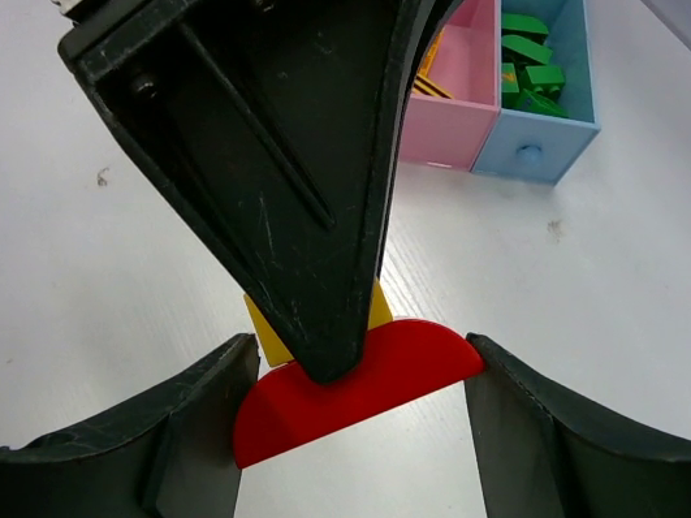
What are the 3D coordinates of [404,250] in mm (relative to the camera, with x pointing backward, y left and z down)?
(-389, -44, -6)

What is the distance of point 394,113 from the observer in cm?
10.3

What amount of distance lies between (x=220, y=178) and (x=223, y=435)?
56 mm

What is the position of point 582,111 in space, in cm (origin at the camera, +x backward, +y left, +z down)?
(-38.5, -18.0, -11.2)

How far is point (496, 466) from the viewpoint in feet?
0.353

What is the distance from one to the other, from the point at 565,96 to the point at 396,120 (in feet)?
1.238

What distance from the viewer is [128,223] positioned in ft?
1.255

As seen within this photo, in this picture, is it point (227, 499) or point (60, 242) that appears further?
point (60, 242)

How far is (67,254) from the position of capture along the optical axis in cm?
36.9

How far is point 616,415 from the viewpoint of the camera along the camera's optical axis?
0.275 feet

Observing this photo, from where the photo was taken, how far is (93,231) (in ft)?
1.240

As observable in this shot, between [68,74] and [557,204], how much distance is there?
422 mm

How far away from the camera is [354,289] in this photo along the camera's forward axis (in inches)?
4.45

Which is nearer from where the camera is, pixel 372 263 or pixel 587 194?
pixel 372 263

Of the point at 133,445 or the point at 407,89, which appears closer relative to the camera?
the point at 133,445

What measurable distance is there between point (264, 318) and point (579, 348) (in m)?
0.315

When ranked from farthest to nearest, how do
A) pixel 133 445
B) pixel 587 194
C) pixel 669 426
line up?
pixel 587 194 > pixel 669 426 > pixel 133 445

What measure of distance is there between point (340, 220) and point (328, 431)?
5.0 centimetres

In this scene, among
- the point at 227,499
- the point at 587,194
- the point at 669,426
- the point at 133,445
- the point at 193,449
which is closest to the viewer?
the point at 133,445

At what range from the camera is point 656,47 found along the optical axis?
19.84 inches

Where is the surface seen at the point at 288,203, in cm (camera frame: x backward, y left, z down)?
(-11.0, 1.2, -1.2)

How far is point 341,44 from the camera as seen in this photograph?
0.104 metres

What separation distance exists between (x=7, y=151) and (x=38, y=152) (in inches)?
0.92
